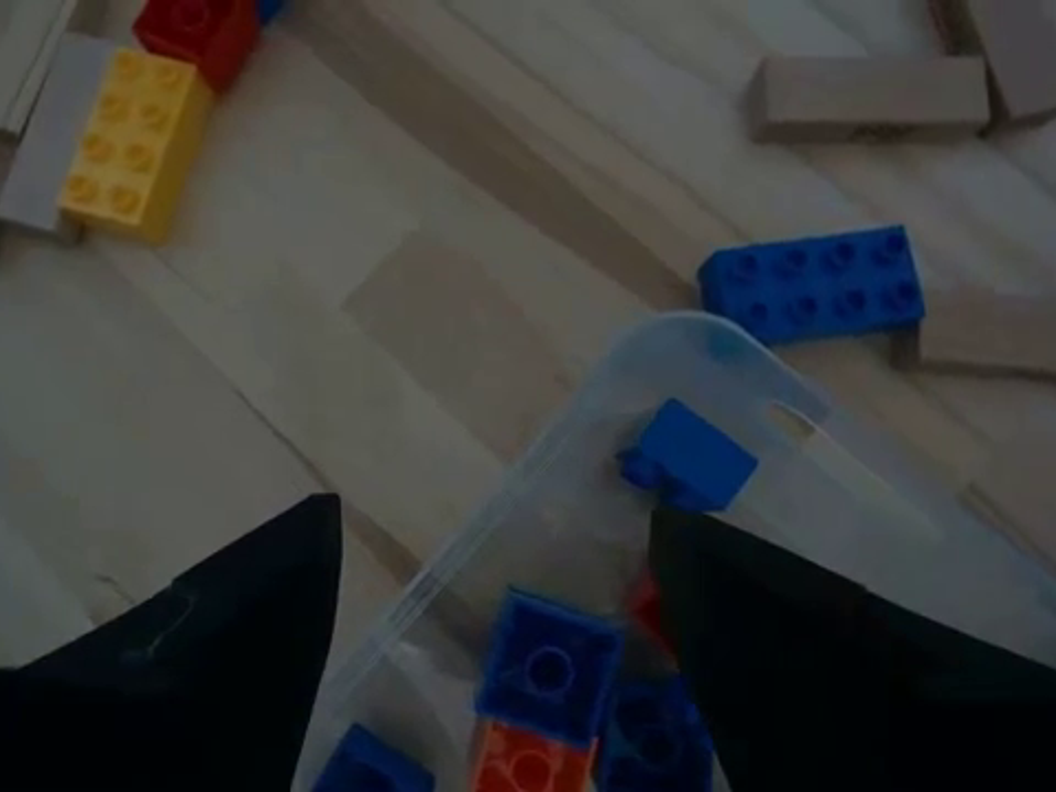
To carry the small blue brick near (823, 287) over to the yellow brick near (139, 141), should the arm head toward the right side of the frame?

no

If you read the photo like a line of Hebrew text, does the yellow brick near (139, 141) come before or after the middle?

after

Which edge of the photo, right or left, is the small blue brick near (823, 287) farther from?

left

